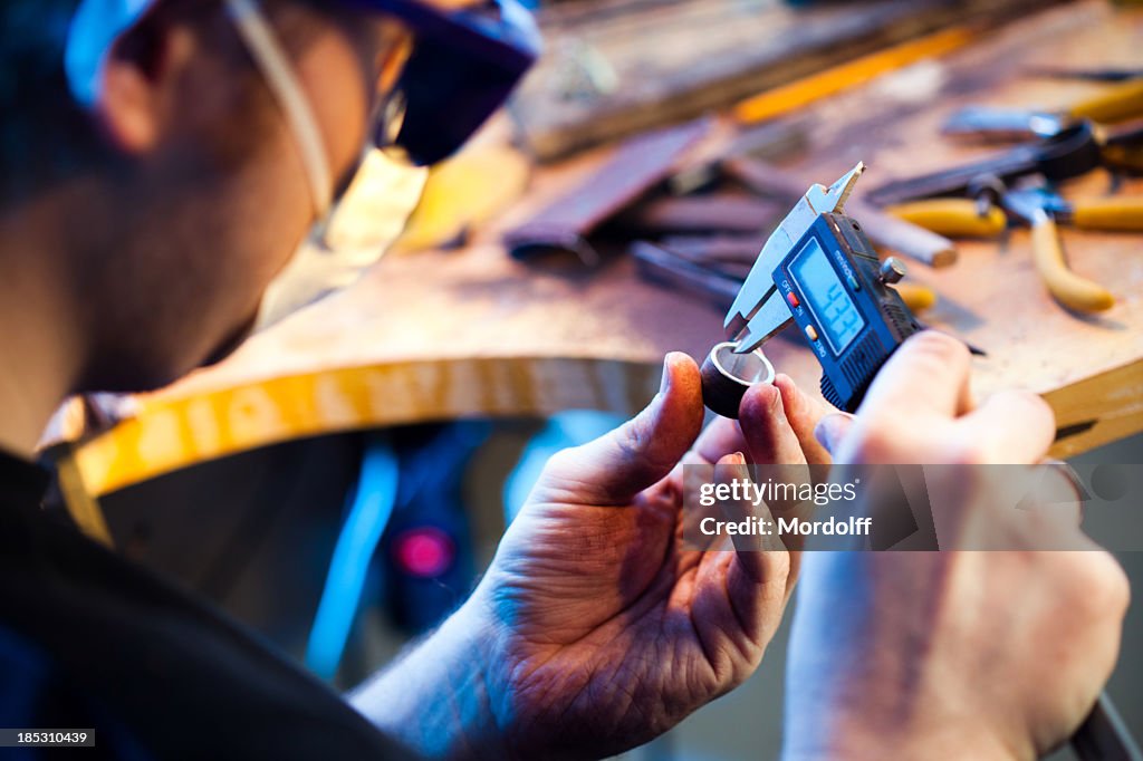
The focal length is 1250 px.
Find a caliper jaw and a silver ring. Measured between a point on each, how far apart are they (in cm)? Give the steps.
Caliper jaw: pixel (779, 243), depth ≈ 36.1 cm
Silver ring: pixel (731, 377), depth ≈ 35.8 cm
Gap across the image ≈ 4.1 cm
Depth gap = 36.1 - 35.8 = 0.3 cm
Distance = sqrt(gap across the image^2 + depth gap^2) = sqrt(4.1^2 + 0.3^2) = 4.1 cm
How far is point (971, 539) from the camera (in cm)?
30.6
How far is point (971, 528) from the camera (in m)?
0.31
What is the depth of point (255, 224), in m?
0.38
